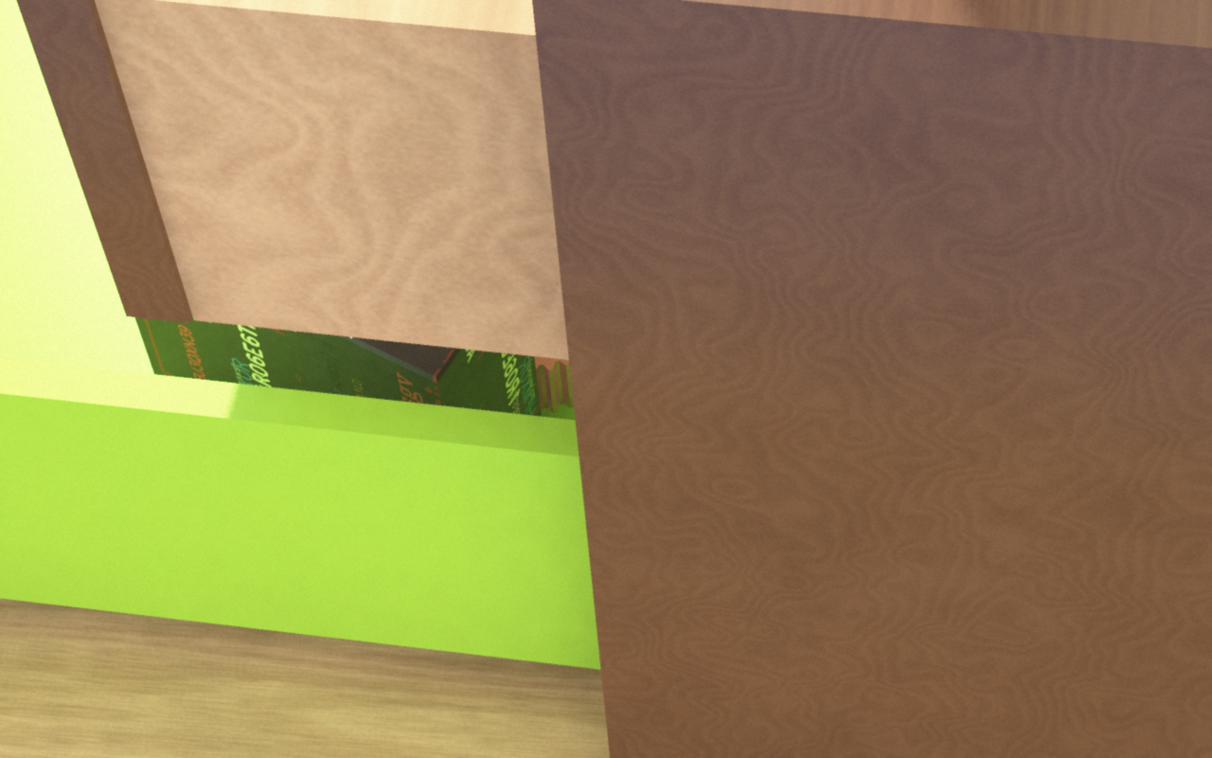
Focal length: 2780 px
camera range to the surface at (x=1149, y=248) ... 41.4 cm
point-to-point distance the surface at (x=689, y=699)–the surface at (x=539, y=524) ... 5.0 cm
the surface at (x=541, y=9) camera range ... 38.8 cm
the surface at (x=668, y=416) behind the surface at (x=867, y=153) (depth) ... 7.2 cm
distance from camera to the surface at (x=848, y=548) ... 50.7 cm
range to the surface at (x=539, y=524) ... 55.9 cm
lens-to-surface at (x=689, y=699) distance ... 57.2 cm
